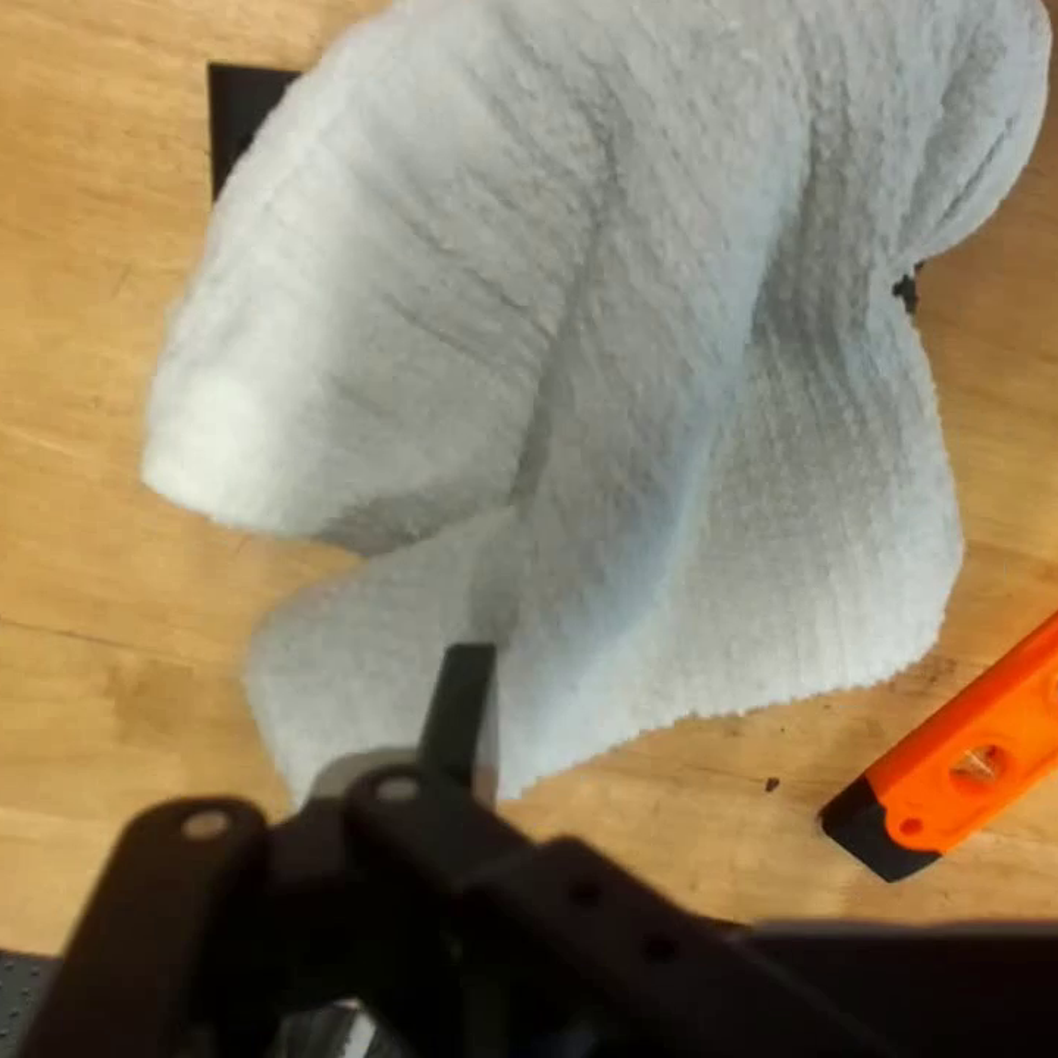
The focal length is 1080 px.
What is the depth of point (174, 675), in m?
0.383
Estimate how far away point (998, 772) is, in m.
0.404
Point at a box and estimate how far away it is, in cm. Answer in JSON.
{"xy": [237, 106], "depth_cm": 18.8}
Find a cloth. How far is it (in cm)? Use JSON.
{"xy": [641, 366], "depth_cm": 17.4}
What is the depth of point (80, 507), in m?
0.356
